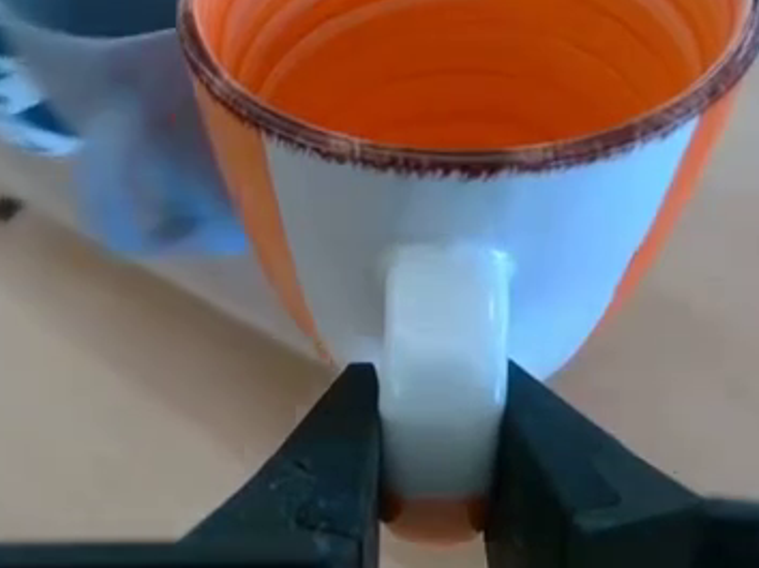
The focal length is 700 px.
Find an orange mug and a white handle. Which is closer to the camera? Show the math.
Orange mug: pixel (472, 50), depth ≈ 14.3 cm
White handle: pixel (444, 361), depth ≈ 8.6 cm
Compare the depths: 8.6 < 14.3
Closer to the camera: white handle
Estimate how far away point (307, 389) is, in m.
0.262
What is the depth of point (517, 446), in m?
0.077
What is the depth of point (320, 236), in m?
0.100
